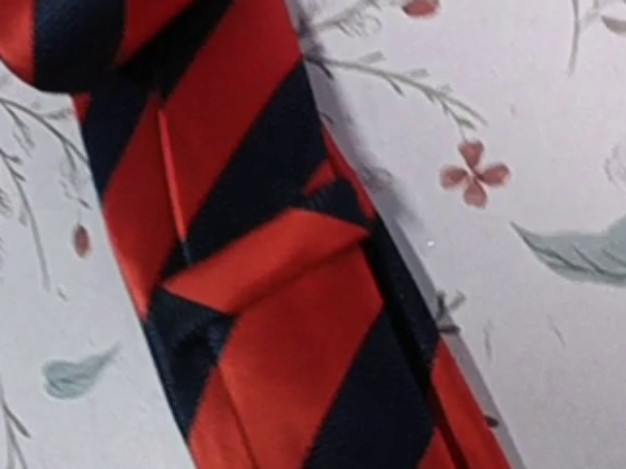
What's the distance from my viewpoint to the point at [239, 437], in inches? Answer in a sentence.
Along the camera's viewing axis, the point at [239, 437] is 4.7 inches out.
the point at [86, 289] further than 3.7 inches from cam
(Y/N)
Y.
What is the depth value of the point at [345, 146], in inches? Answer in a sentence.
The point at [345, 146] appears at a camera distance of 5.4 inches.
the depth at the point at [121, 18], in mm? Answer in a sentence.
In camera coordinates, the point at [121, 18] has a depth of 122 millimetres.
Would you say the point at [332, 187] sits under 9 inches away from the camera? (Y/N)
Y.
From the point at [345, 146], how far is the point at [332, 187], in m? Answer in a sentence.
A straight line from the point at [345, 146] to the point at [332, 187] would be 0.016 metres long.
